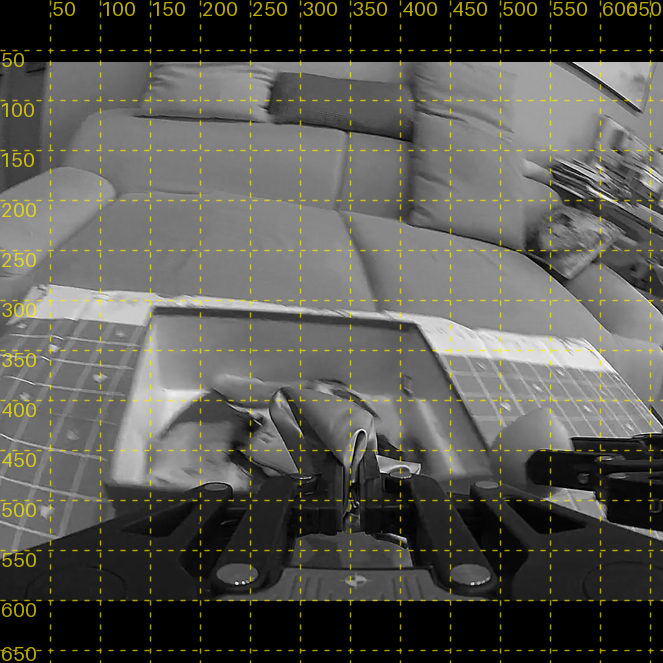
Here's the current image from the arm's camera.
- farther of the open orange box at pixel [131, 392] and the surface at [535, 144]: The surface at [535, 144].
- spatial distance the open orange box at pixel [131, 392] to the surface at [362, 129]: 1.168 meters.
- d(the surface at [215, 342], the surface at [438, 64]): 1.301 meters.
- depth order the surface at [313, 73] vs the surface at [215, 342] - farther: The surface at [313, 73].
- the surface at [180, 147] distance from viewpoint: 1.072 meters.
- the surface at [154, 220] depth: 0.867 meters.
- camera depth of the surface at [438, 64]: 1.133 meters.
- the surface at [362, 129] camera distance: 1.178 meters.
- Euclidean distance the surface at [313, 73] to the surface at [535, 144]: 0.936 meters.
